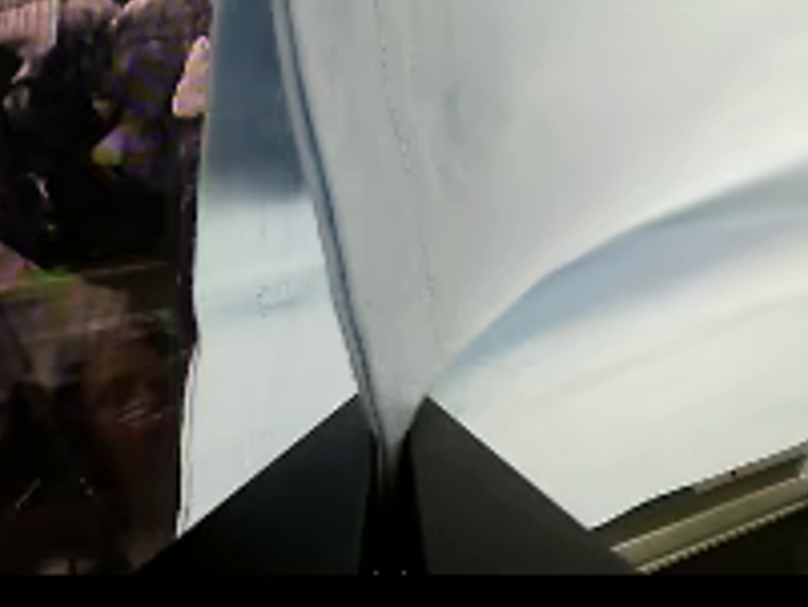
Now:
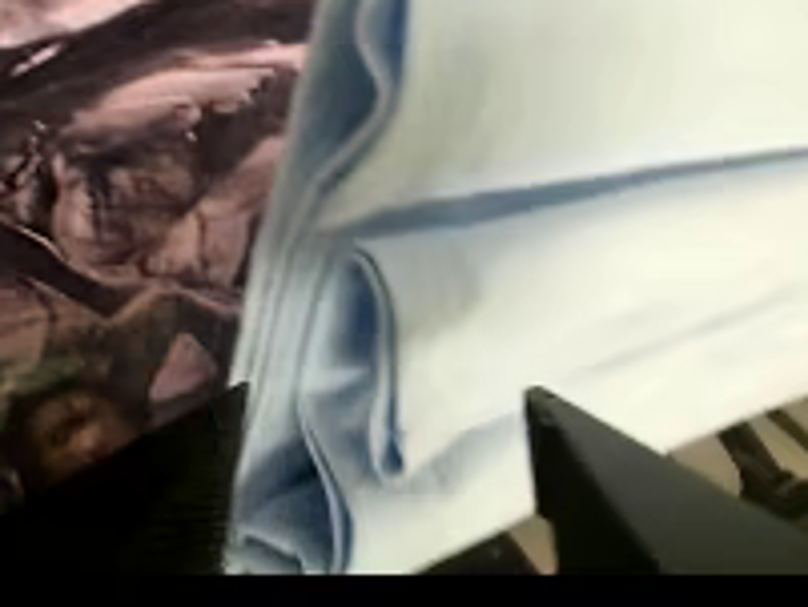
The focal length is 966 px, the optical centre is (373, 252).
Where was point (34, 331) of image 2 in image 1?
[46, 7]
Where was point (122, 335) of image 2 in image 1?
[136, 26]
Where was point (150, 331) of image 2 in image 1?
[165, 26]
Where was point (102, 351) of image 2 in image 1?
[118, 43]
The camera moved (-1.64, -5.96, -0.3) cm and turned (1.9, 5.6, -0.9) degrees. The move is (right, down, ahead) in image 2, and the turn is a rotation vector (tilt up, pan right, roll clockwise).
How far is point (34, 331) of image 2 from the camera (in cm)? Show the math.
Match in image 1: (46, 7)
Lens distortion: small
Corrected for the turn = (46, 7) rotated by (-1.9, -5.6, 0.9) degrees = (-56, 26)
Parallax in y = 26 - 331 = -305 px
Pixels from centre = 26 - 252 = -226 px
Depth = (focal length × move down - pixels from centre × move ahead) / parallax = (966 × (-5.96) - (-226) × (-0.3)) / (-305) = (-5757.36 - 67.8) / (-305) = -5825.16 / (-305) = 19.1 cm
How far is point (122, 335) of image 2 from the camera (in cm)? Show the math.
Match in image 1: (136, 26)
Lens distortion: small
Corrected for the turn = (136, 26) rotated by (-1.9, -5.6, 0.9) degrees = (39, 49)
Parallax in y = 49 - 335 = -286 px
Pixels from centre = 49 - 252 = -203 px
Depth = (focal length × move down - pixels from centre × move ahead) / parallax = (966 × (-5.96) - (-203) × (-0.3)) / (-286) = (-5757.36 - 60.9) / (-286) = -5818.26 / (-286) = 20.3 cm
